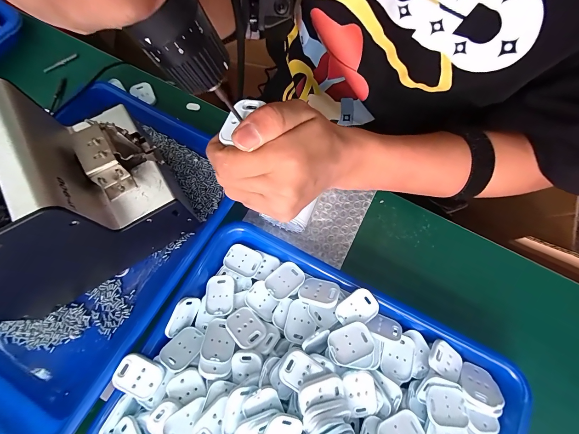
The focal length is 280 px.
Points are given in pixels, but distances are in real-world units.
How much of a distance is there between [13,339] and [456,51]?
0.473m

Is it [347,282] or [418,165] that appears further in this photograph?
[347,282]

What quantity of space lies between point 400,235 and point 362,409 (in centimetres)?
18.2

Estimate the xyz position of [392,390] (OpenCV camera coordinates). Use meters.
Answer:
(0.093, 0.157, 0.250)

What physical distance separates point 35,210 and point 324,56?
0.309 m

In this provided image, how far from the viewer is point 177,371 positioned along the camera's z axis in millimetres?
244

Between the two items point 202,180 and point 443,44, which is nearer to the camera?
point 443,44

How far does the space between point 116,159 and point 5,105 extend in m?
0.073

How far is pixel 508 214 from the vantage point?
1.372ft

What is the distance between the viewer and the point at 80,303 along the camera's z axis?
0.937 ft

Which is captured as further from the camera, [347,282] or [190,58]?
[347,282]

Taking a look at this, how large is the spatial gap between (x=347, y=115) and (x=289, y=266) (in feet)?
0.617

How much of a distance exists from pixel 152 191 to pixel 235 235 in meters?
0.097

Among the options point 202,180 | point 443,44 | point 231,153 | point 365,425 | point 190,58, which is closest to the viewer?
point 190,58

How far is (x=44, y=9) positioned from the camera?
3.93 inches

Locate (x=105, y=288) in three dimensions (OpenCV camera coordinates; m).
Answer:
(-0.194, 0.076, 0.292)

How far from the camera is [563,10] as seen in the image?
0.501 feet

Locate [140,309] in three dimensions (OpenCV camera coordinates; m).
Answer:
(-0.151, 0.094, 0.281)

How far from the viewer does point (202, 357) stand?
0.248 meters

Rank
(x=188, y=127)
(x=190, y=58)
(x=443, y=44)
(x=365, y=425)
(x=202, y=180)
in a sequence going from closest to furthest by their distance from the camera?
(x=190, y=58) < (x=443, y=44) < (x=365, y=425) < (x=202, y=180) < (x=188, y=127)

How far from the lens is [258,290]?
0.284 meters

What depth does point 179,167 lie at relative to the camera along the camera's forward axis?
13.32 inches

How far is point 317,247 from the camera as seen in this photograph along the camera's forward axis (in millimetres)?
315
